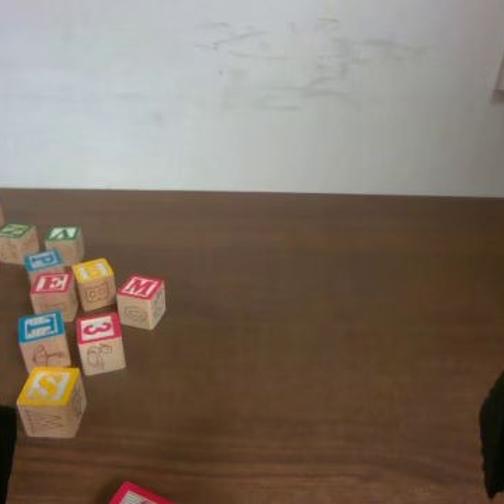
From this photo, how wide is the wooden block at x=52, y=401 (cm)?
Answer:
Around 4.2cm across.
